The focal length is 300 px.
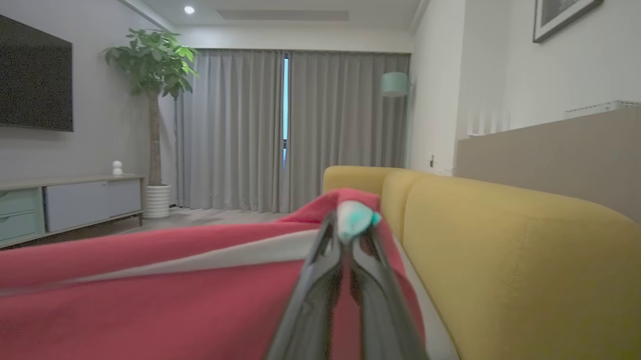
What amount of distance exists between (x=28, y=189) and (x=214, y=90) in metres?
2.30

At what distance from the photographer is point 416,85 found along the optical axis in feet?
9.95

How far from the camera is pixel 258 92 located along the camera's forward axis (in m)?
3.75

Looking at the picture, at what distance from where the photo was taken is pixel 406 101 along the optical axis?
353.3cm

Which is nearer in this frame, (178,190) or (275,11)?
(275,11)

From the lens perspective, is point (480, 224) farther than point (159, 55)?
No

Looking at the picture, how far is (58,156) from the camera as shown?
7.979 ft

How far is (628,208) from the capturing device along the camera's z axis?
0.57 metres

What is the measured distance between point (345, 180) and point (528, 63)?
1.69 meters

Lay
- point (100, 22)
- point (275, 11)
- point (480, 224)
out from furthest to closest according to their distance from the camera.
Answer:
point (275, 11) → point (100, 22) → point (480, 224)

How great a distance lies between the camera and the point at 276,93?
12.207 feet

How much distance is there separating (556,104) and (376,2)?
7.748 ft

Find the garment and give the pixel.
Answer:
[140, 308]

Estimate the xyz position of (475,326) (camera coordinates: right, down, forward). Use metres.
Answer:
(0.329, 0.312, 0.583)

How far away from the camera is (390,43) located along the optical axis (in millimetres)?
3470

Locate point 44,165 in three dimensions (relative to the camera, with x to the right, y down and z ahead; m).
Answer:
(-2.092, -0.112, 2.330)

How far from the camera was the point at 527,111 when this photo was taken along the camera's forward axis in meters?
1.43

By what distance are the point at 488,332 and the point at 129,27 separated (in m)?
3.89
